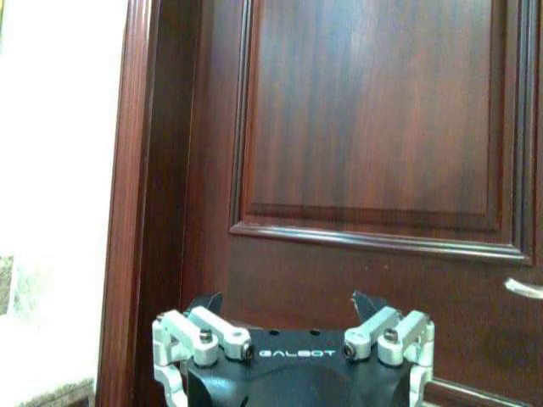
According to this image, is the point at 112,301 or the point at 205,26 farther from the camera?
the point at 205,26

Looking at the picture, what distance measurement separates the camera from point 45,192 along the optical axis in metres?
0.677

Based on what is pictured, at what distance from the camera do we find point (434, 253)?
1.227 ft

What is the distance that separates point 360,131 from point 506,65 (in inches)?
7.29

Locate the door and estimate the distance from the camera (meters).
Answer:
(372, 127), 0.424 meters

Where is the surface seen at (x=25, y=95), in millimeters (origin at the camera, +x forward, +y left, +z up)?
(714, 651, 217)

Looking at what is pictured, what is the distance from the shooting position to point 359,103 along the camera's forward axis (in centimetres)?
43.6

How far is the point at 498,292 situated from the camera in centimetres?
34.0

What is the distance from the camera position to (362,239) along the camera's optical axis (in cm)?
41.9

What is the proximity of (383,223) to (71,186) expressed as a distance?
26.17 inches

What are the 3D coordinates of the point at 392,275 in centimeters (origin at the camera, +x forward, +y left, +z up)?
(39.7, -16.7, -7.4)

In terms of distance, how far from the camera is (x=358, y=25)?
44.5 centimetres

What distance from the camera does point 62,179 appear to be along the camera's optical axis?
647mm

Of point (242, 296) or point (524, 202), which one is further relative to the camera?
point (242, 296)

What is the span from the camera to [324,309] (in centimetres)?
43.9

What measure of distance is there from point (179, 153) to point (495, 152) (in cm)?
52.3

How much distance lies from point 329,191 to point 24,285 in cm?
73.0

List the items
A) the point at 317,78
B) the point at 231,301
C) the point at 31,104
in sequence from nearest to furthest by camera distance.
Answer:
the point at 317,78
the point at 231,301
the point at 31,104
